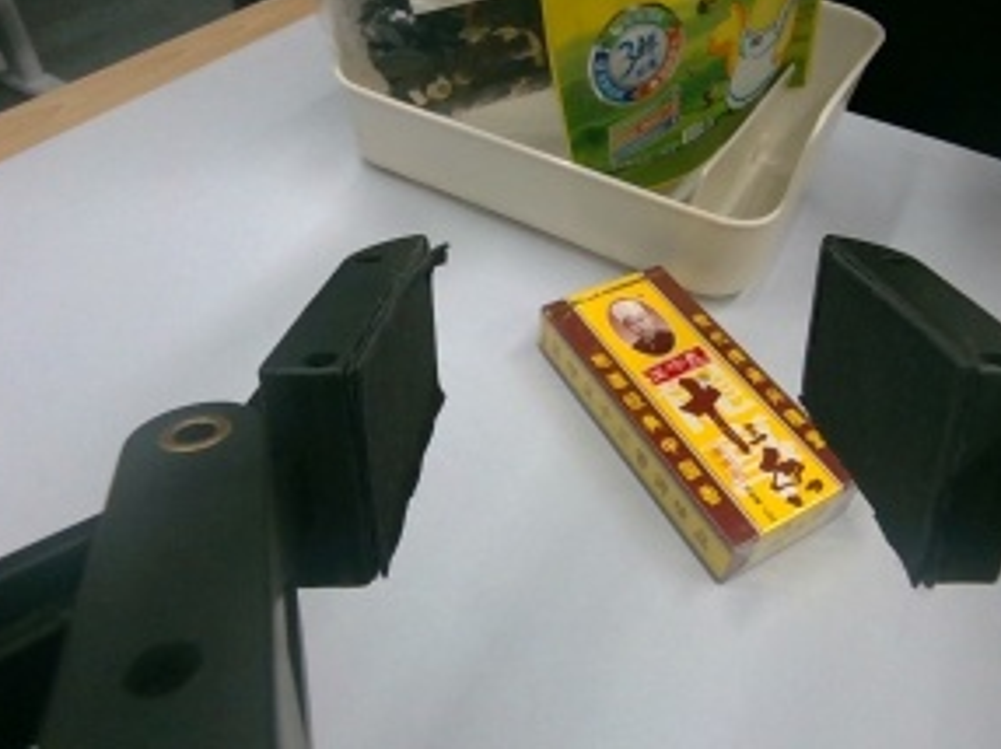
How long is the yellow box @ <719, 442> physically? Roughly 120 mm at its longest.
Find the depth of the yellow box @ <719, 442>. Roughly 259 mm from the viewpoint.
